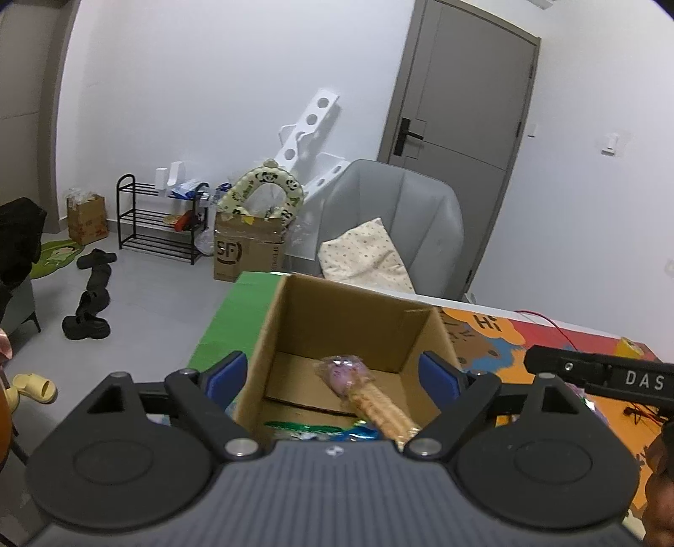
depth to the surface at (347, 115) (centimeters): 165
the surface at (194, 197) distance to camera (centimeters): 163
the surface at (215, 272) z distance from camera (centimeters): 176
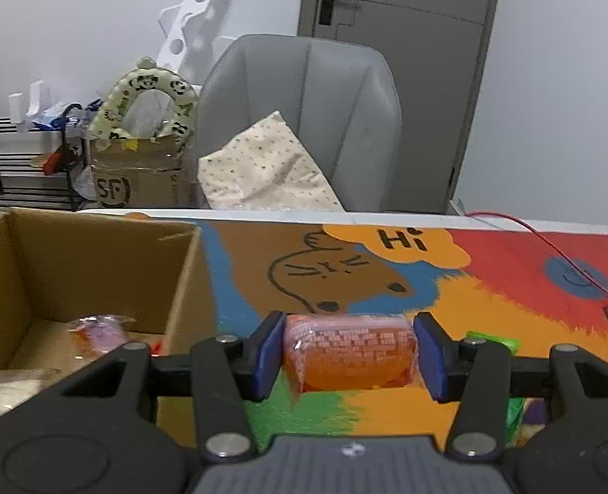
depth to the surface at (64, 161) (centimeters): 169
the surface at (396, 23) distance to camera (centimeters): 163
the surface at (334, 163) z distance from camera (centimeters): 100
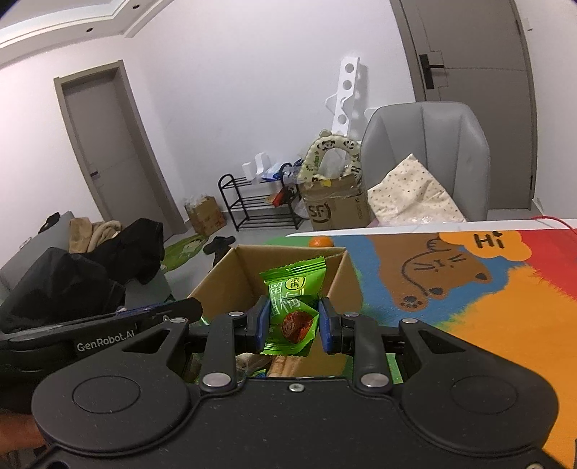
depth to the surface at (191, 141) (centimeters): 232
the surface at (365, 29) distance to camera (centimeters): 130
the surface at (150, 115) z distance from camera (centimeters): 225
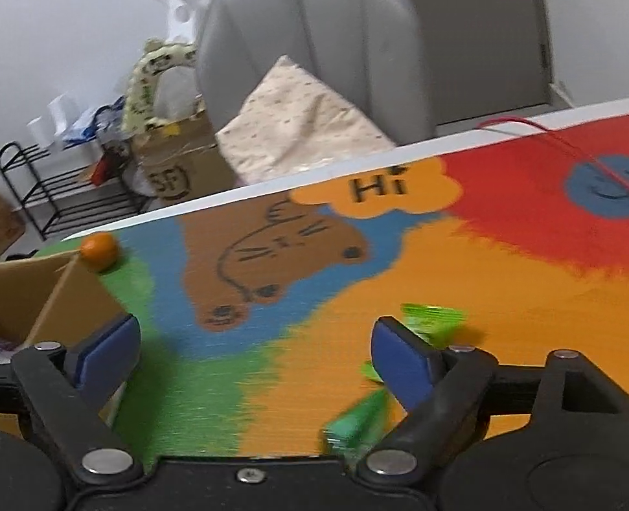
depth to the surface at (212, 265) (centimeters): 43
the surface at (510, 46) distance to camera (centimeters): 172
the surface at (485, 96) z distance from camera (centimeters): 187
